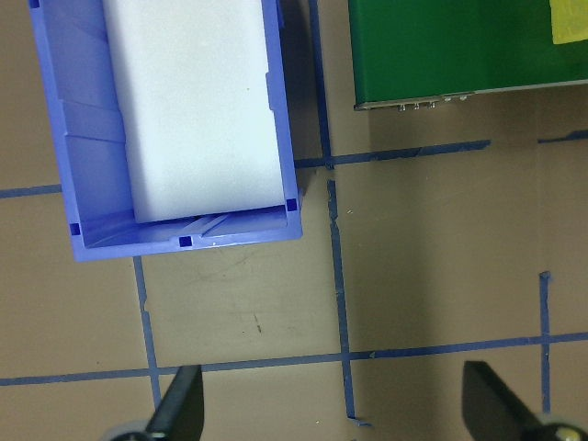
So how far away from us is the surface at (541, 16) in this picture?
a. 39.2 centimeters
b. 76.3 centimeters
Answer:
a
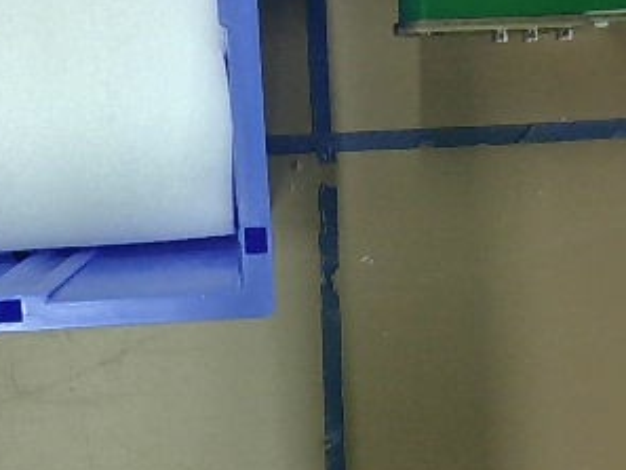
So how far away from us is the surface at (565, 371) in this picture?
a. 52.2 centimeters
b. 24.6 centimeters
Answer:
a
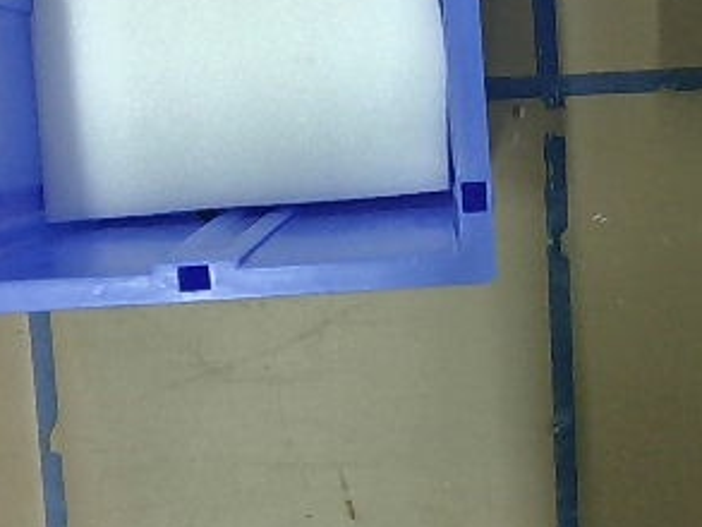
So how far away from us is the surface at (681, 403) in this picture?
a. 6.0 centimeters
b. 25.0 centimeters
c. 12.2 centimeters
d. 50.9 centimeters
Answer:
d
